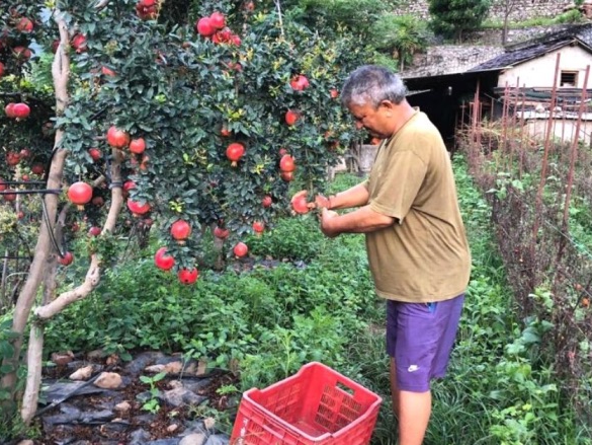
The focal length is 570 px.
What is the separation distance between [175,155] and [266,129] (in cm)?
44

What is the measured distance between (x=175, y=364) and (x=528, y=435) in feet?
6.50

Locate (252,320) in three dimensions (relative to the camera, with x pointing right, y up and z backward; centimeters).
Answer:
(-30, -69, -401)

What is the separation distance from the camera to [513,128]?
25.4 feet

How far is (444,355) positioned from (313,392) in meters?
0.69

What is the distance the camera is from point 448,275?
237 centimetres

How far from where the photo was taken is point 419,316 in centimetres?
236

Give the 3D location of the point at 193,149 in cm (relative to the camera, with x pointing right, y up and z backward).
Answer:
(-41, 29, -231)

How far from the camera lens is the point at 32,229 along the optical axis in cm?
495

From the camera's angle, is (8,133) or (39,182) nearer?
(39,182)

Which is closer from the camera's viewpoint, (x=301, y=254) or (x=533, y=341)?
(x=533, y=341)

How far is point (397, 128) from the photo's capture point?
2.31 meters

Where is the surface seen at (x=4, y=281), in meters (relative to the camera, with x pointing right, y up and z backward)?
(-2.57, -0.52, -5.07)

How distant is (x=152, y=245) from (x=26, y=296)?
2797 mm

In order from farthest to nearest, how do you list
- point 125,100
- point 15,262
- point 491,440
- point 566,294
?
1. point 15,262
2. point 566,294
3. point 491,440
4. point 125,100

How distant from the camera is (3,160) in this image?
3.39 m

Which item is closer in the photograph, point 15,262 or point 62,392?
point 62,392

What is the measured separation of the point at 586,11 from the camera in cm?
2380

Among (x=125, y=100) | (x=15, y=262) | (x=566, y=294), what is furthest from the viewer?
(x=15, y=262)

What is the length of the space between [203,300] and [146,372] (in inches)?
27.0

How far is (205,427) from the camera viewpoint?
289cm

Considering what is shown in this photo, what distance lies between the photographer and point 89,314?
3.76 metres

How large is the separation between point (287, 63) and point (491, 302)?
2496 millimetres
